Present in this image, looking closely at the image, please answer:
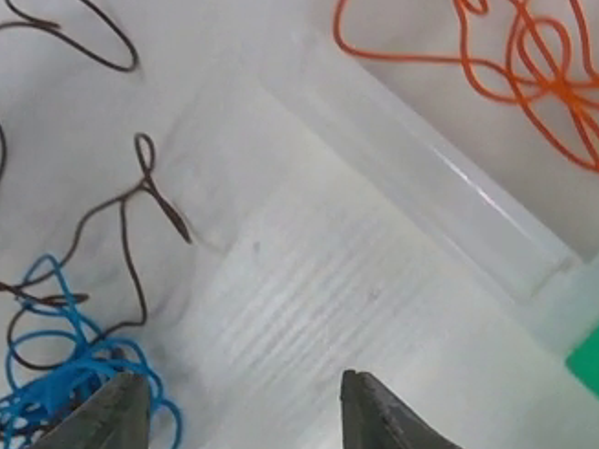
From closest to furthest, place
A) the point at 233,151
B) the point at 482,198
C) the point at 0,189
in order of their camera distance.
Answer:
the point at 482,198 < the point at 233,151 < the point at 0,189

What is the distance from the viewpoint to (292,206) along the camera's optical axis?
26.6cm

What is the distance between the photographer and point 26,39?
1.020 feet

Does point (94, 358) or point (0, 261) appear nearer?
point (94, 358)

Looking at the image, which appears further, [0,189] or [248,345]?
[0,189]

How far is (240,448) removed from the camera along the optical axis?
0.255 m

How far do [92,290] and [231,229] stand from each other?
57mm

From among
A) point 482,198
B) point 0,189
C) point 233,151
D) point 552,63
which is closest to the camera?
point 482,198

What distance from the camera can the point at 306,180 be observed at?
267 mm

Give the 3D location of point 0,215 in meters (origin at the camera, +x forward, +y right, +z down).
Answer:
(0.299, -0.115, -0.003)

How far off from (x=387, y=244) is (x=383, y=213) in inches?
0.40

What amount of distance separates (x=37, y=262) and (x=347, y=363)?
0.124m

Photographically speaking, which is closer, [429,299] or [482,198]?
[482,198]

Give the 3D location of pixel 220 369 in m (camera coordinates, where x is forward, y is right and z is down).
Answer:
(0.262, -0.027, 0.049)

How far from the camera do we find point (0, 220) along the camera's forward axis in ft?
0.980

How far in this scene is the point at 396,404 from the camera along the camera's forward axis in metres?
0.120

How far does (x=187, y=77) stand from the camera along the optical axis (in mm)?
287

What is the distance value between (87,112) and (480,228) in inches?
6.27

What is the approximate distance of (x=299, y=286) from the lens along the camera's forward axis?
0.853 feet

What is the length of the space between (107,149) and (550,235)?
16.4cm

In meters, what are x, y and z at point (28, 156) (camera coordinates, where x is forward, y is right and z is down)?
(0.300, -0.104, -0.026)

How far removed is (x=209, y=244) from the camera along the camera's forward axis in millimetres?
272

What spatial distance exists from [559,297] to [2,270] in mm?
202
